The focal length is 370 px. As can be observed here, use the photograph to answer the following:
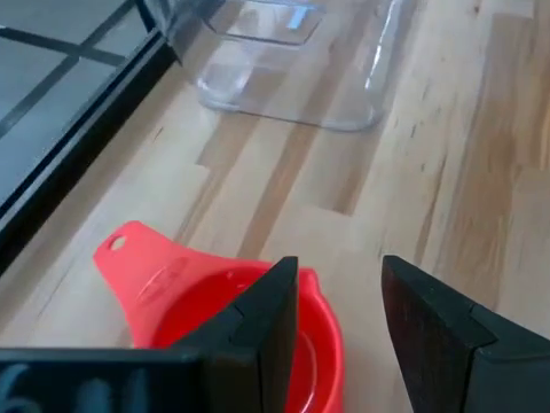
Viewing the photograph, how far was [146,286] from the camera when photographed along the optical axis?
169mm

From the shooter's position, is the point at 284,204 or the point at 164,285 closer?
the point at 164,285

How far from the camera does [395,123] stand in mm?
260

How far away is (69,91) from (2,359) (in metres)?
1.94

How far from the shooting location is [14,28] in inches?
78.98

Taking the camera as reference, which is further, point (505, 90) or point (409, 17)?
point (409, 17)

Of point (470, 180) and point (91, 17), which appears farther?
point (91, 17)

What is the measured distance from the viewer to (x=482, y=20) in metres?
0.31

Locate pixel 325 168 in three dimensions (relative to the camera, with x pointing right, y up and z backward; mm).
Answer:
(35, 26, -248)

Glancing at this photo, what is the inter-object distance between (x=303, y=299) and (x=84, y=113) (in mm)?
213

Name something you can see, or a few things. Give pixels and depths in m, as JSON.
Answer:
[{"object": "red cup", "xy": [196, 303], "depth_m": 0.165}]

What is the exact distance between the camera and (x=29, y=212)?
0.801 feet

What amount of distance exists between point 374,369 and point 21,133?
180.3cm

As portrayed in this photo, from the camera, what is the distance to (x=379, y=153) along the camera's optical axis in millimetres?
249

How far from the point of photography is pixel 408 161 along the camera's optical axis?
0.24 m

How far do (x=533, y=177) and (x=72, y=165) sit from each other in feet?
1.00

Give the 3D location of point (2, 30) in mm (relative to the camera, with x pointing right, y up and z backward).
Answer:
(-1362, 886, -2003)

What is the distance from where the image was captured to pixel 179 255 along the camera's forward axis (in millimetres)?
174
